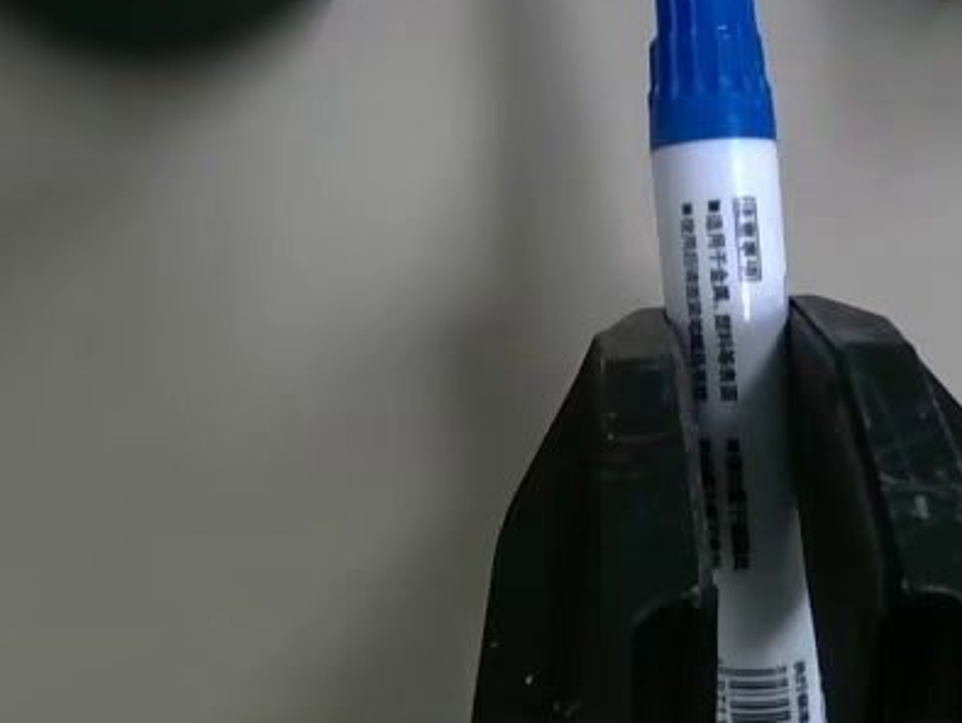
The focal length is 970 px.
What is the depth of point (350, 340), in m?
0.12
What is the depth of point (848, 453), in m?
0.07
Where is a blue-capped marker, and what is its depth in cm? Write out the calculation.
Pixel: (709, 101)
Edges: (676, 328), (786, 318)
Apparent size = √((786 - 676)² + (328 - 318)²) = 110 px
True size ≈ 1.1 cm
Depth = focal length · true size / apparent size = 970 · 1.1 / 110 = 9.7 cm
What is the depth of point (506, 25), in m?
0.13
